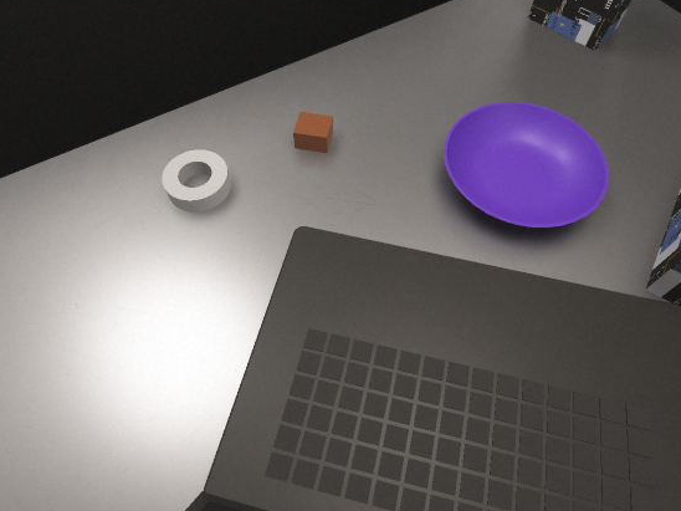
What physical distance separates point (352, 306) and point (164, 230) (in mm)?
193

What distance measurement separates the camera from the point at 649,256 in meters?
0.449

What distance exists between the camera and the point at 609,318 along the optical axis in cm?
40.7

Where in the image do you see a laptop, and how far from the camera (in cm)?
(447,449), 35.8 cm

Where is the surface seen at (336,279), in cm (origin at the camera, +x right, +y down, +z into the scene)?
(-0.4, 2.0, 42.5)

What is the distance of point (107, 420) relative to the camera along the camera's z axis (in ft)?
1.249

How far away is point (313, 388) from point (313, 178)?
211mm

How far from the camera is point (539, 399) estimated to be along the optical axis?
0.375m

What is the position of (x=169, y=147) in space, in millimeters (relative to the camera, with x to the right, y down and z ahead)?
(-178, -113, 514)

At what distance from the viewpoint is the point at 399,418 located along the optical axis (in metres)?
0.368

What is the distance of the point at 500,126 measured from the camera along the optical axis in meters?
0.510

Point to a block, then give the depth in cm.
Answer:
[313, 132], 49.3 cm

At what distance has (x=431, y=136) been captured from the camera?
0.521 m

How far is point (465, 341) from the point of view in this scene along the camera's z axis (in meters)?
0.398
